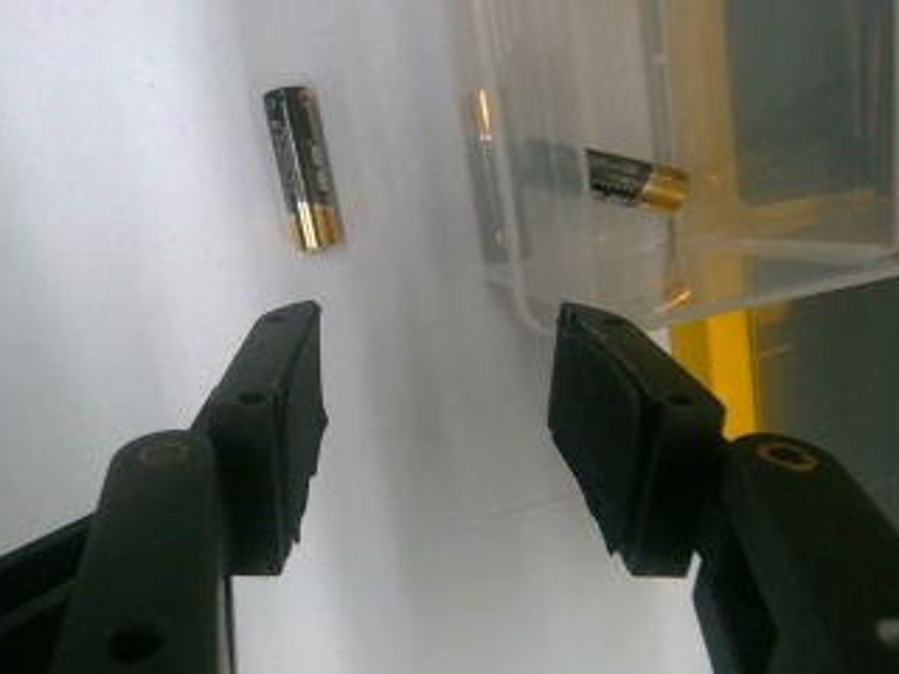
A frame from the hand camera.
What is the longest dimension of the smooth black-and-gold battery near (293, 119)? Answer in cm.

4.8 cm

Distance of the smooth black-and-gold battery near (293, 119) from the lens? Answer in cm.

18.3 cm

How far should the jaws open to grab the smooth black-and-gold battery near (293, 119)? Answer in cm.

1.6 cm

